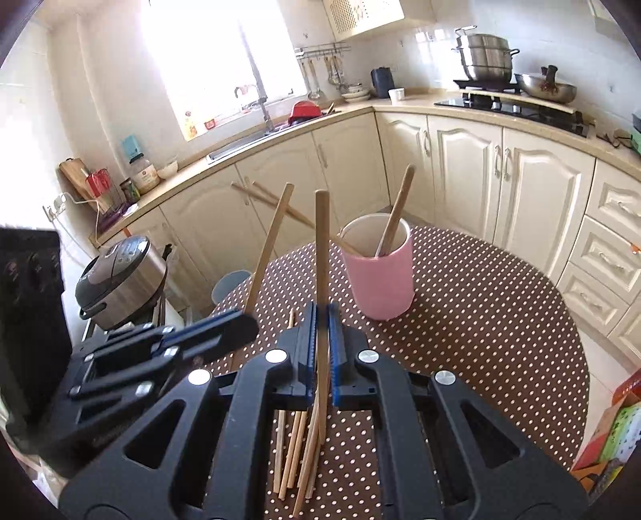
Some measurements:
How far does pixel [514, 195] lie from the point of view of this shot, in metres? 0.791
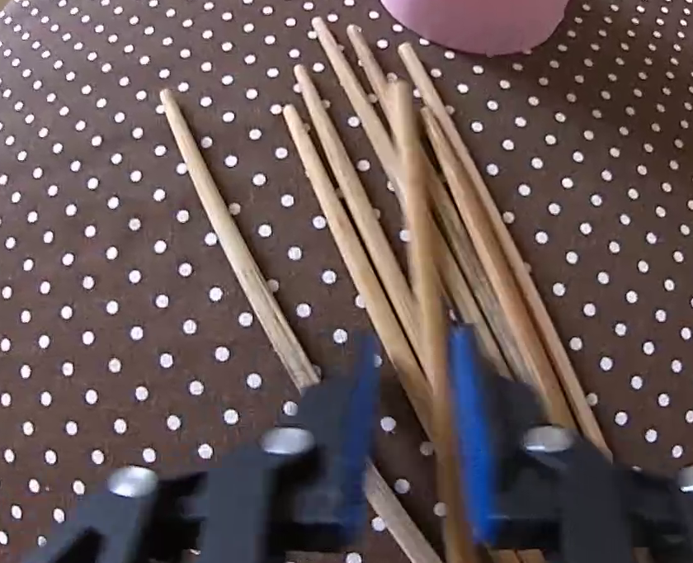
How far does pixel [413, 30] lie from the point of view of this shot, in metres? 0.179
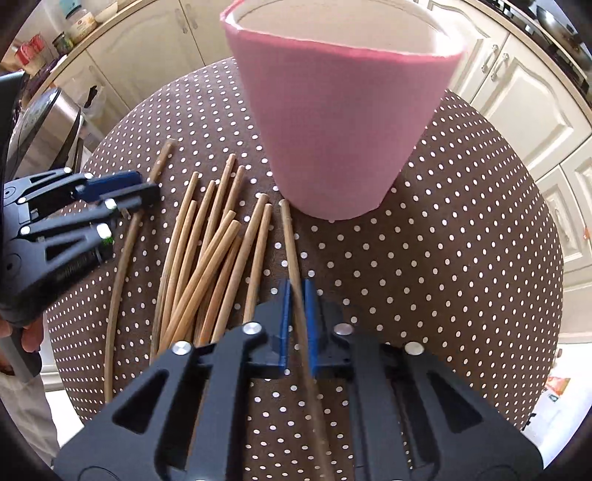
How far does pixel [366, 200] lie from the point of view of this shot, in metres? 0.119
